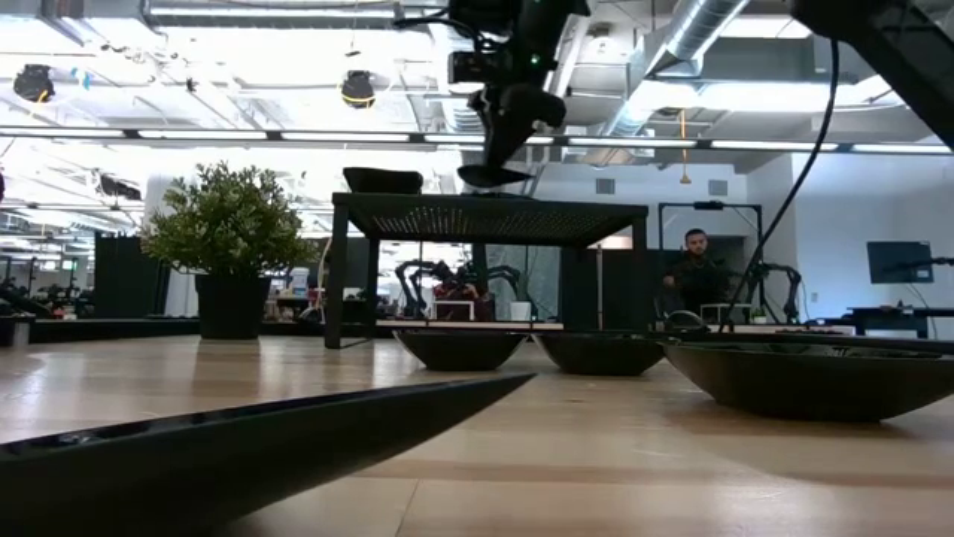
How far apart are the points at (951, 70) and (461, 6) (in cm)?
45.3
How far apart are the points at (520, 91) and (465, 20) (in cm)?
16.2
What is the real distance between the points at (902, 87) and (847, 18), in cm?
7.6
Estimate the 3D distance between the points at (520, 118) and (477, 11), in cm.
13.4
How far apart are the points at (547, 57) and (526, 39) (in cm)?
3.0
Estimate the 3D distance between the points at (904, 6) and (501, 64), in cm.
35.0
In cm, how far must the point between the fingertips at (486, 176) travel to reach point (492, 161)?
2.1
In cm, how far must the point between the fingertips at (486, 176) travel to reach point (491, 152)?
3.1
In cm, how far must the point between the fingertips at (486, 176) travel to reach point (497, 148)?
3.7
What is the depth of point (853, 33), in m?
0.434
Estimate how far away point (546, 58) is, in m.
0.529
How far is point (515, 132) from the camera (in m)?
0.554
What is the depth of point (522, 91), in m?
0.465
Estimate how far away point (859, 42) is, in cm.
43.7
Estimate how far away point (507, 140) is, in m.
0.557
